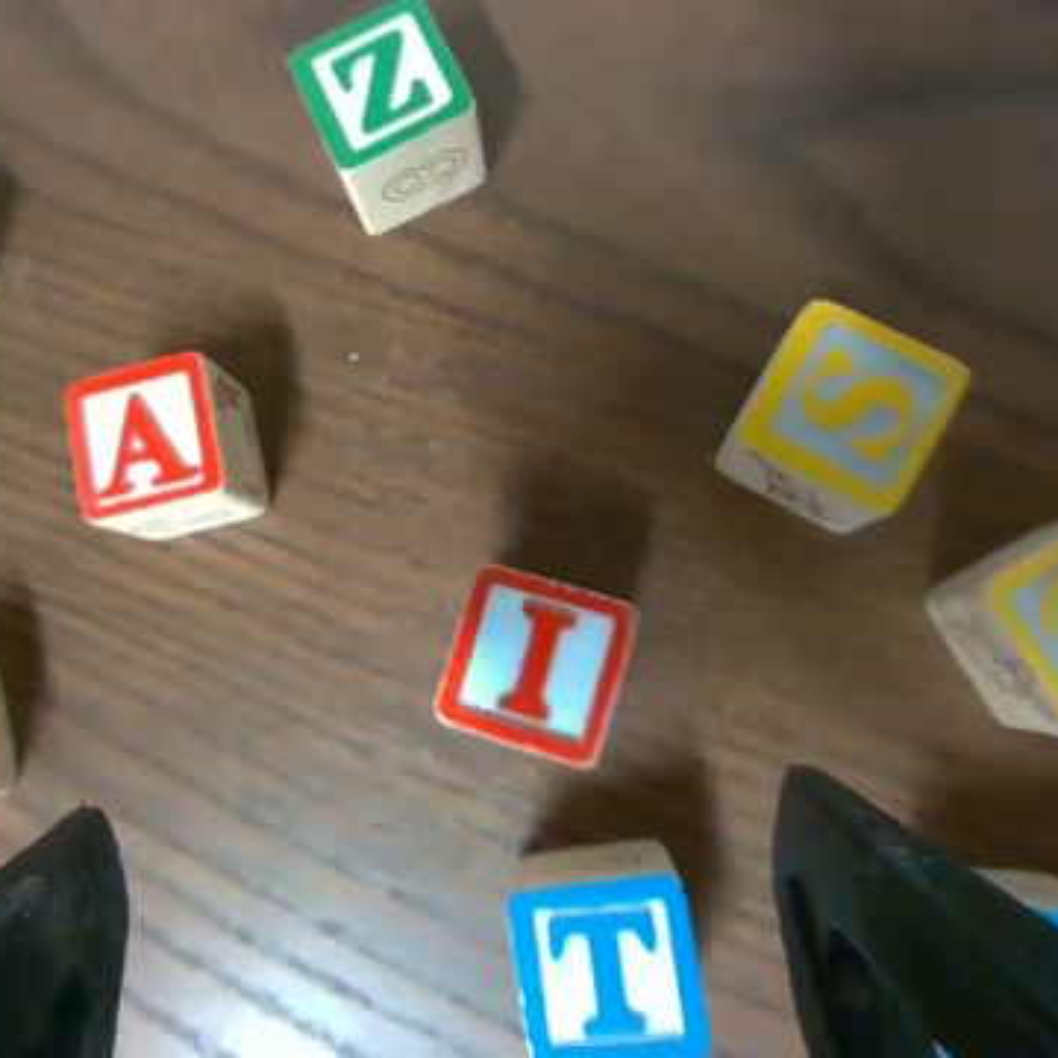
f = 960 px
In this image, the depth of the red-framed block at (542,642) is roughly 0.168 m.
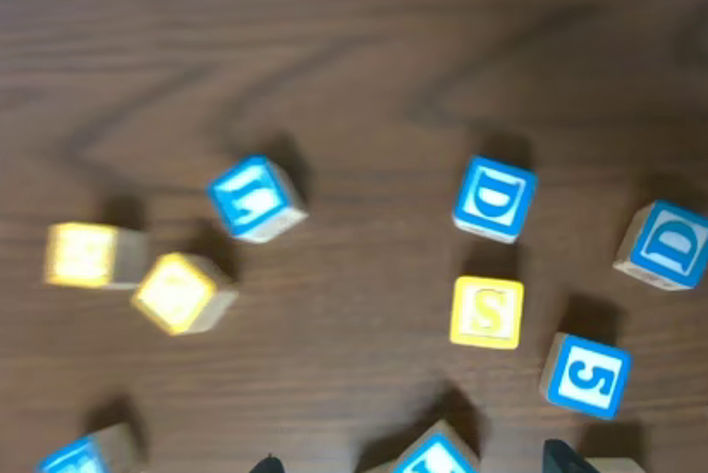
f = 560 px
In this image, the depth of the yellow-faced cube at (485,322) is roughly 0.251 m.
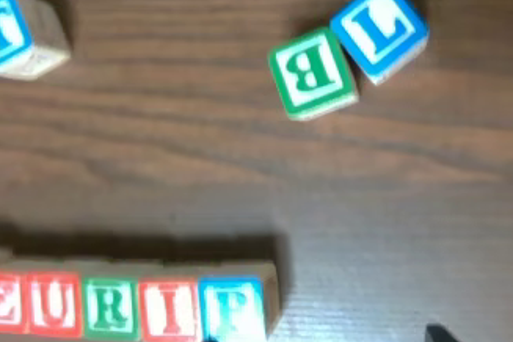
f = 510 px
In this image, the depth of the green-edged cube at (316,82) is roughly 0.214 m.
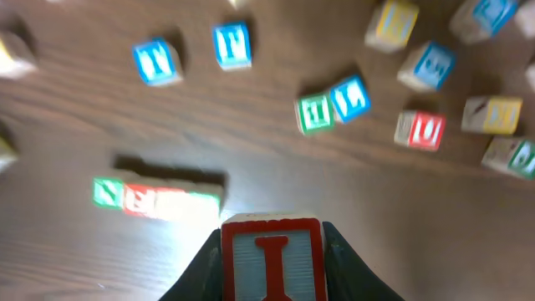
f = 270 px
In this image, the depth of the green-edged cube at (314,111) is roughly 0.249 m.
